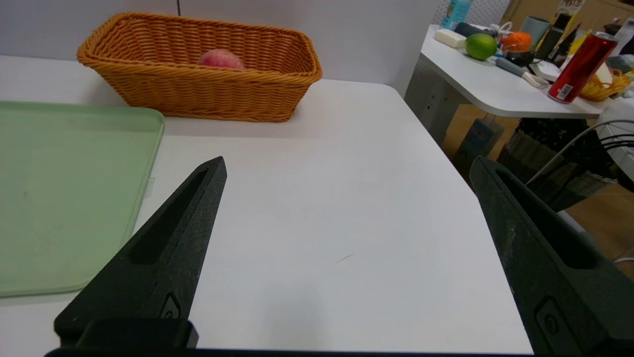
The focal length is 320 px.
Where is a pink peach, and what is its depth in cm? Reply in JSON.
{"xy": [221, 59], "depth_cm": 43.0}
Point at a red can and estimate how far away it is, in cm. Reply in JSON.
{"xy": [577, 67], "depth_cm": 70.2}
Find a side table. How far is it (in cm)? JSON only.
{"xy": [495, 89], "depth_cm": 73.7}
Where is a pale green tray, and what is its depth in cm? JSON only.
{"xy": [60, 188], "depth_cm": 32.1}
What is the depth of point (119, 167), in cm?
35.5
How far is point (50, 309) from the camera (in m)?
0.238
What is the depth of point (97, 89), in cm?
47.4
